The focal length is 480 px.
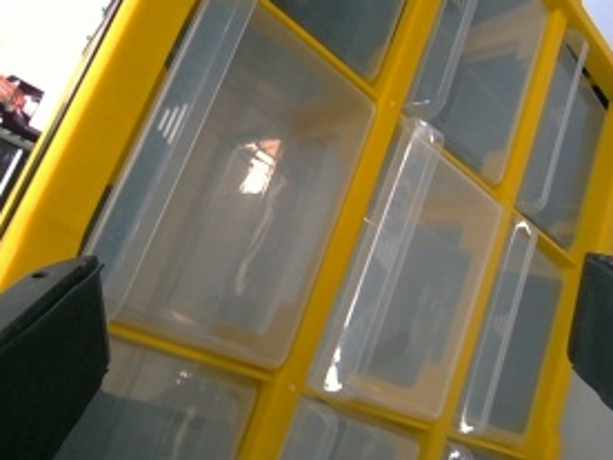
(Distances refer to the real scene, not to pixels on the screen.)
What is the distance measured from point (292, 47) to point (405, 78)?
0.06 metres

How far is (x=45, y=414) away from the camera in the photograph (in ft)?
0.23

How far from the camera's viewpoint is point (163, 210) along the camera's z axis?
0.14m

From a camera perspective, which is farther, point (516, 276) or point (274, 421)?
point (516, 276)

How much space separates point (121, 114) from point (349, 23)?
0.347 ft

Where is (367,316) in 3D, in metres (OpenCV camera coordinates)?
(0.024, 0.035, 0.193)

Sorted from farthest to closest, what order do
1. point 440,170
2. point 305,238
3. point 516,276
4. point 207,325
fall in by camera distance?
1. point 516,276
2. point 440,170
3. point 305,238
4. point 207,325

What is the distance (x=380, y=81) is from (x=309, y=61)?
3.7 centimetres

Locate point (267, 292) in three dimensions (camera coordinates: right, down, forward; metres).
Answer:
(-0.014, 0.023, 0.174)

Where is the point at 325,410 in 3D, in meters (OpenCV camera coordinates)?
(0.007, 0.070, 0.185)

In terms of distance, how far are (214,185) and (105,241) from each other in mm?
43

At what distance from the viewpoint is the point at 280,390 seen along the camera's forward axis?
17.6 cm

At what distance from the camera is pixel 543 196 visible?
26.2 centimetres

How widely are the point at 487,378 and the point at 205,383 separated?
0.487 feet

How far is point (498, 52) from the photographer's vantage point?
0.25 meters

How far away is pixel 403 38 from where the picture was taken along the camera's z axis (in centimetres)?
21.1

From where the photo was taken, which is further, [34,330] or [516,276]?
[516,276]

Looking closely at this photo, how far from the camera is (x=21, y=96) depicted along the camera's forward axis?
1.38 metres

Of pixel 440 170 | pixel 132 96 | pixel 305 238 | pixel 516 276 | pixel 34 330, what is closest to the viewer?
pixel 34 330

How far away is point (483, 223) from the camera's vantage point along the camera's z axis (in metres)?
0.24

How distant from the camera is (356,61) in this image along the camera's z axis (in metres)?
0.20

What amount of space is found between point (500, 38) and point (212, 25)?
0.17 m

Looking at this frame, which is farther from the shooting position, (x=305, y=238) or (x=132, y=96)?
(x=305, y=238)
